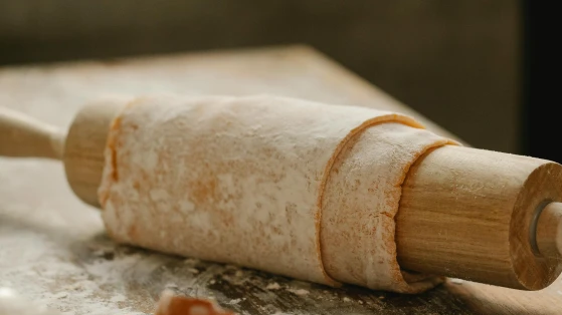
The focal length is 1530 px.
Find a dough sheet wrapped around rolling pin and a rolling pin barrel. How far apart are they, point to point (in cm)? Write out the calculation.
Dough sheet wrapped around rolling pin: pixel (264, 186), depth: about 77.6 cm
Rolling pin barrel: pixel (479, 217), depth: about 71.6 cm
Gap in the image plane: about 10.7 cm
Depth gap = 77.6 - 71.6 = 6.0 cm
Total distance = sqrt(gap in the image plane^2 + depth gap^2) = sqrt(10.7^2 + 6.0^2) = 12.3 cm
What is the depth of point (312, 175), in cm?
75.9
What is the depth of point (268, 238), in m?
0.778
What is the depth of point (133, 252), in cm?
84.6
